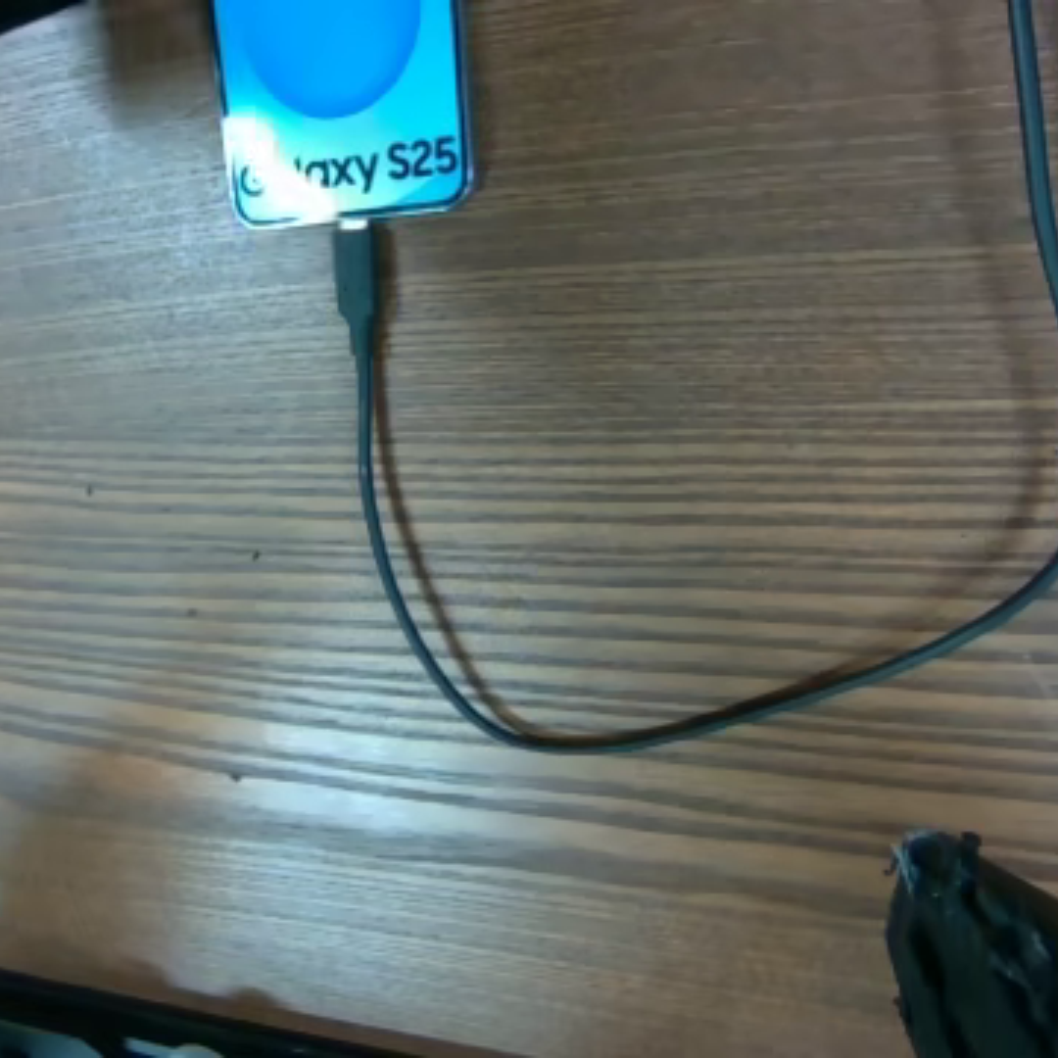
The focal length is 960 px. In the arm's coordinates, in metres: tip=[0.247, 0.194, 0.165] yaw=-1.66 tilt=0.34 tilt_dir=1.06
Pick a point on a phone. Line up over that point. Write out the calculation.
Phone: pixel (342, 69)
Spot straight below the gripper: (643, 478)
Gap right in the picture ≈ -0.082 m
Gap up in the picture ≈ 0.103 m
Picture right, in the arm's axes = (cos(yaw), sin(yaw)) = (cos(-1.66), sin(-1.66)) = (-0.089, -0.996)
Picture up, in the arm's axes = (-sin(yaw), cos(yaw)) = (0.996, -0.089)
Move = gap right × picture right + gap up × picture up = -0.082 × (-0.089, -0.996) + 0.103 × (0.996, -0.089) = (0.110, 0.073) m
New position = tip + move = (0.247, 0.194) + (0.110, 0.073) = (0.357, 0.267) m
Distance to move = √(0.110² + 0.073²) = 0.132 m
Lined up already (within 0.02 m)? 0.132 ≥ 0.02, so no
